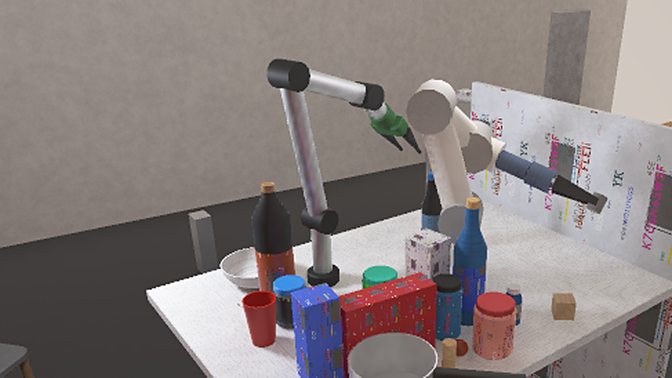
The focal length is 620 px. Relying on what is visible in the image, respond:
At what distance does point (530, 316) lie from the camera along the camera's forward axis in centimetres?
141.7

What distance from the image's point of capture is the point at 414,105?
4.546 ft

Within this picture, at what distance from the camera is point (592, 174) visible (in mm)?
1691

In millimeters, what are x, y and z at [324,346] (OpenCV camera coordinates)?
(-22, 307, 1196)

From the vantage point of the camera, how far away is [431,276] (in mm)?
1352

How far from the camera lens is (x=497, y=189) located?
80.24 inches

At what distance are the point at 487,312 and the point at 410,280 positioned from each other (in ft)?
0.57

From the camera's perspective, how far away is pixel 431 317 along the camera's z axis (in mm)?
1279

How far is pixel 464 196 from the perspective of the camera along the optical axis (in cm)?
145.3

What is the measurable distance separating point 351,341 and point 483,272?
0.36 meters

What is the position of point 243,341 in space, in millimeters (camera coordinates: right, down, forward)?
(-205, 341, 1395)

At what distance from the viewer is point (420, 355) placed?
121.1cm

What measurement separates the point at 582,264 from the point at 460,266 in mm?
503

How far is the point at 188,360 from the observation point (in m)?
2.76

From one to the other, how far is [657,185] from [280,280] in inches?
38.60

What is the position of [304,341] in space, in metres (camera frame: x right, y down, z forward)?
(-0.061, 0.293, 1.186)
